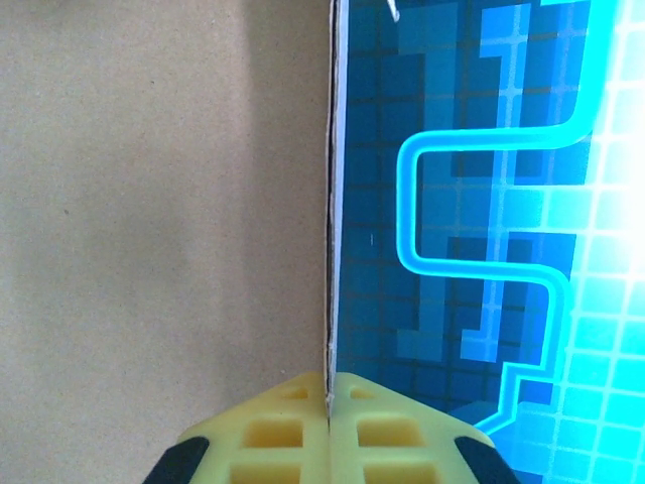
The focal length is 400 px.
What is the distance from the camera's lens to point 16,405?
0.186 metres

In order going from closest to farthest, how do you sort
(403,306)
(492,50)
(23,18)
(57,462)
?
(23,18) → (57,462) → (492,50) → (403,306)

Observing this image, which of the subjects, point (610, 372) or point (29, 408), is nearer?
point (29, 408)

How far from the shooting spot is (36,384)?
19.5 centimetres

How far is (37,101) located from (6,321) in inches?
4.13

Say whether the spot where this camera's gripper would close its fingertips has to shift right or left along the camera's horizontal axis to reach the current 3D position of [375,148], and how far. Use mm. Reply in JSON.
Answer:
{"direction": "right", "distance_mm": 45}

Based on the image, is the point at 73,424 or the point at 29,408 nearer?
the point at 29,408

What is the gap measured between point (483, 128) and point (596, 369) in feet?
0.797

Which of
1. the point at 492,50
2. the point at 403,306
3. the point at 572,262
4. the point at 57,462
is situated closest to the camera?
the point at 57,462

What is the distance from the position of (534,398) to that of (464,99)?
29.2 cm

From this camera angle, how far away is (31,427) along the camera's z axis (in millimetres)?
194

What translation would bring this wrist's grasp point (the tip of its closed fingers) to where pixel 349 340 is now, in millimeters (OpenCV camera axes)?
(26, 67, 334)

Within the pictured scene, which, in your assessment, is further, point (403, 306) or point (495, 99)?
point (403, 306)

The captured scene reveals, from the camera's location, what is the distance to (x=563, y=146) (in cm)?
30.9

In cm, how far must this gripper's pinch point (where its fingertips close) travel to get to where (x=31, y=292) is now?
17.4

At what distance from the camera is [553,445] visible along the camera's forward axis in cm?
39.4

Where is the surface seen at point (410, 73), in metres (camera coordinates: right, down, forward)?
(0.072, -0.143, 0.325)

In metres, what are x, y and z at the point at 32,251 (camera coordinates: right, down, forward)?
(-0.141, 0.003, 0.190)

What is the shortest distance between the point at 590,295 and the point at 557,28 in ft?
0.714

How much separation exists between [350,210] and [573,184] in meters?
0.188

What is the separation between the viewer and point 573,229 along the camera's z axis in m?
0.326

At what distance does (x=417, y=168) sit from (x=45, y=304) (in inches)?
11.26

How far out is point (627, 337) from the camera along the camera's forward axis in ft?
1.116

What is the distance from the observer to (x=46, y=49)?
0.625 ft

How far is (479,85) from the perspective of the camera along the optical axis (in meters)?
0.313

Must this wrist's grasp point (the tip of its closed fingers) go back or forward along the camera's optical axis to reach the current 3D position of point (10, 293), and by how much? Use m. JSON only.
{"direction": "forward", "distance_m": 0.088}

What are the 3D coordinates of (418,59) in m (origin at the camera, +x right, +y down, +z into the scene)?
(0.077, -0.152, 0.320)
